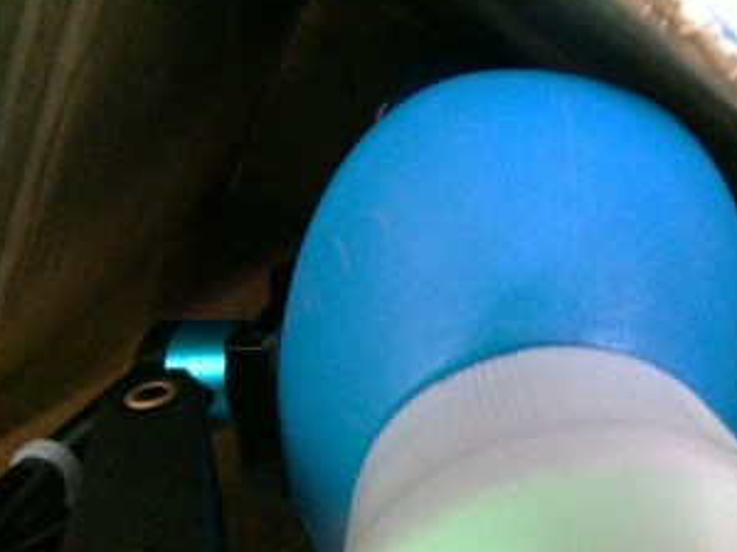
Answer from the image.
sensor-to-point [521, 319] distance ... 2.8 inches
point [326, 141] depth (from camera) ... 8.2 inches
point [166, 449] z distance from camera ... 3.0 inches
point [240, 149] observed depth ... 8.1 inches
point [109, 533] depth value ... 2.5 inches
point [166, 449] ↔ point [338, 82] distance ... 6.1 inches
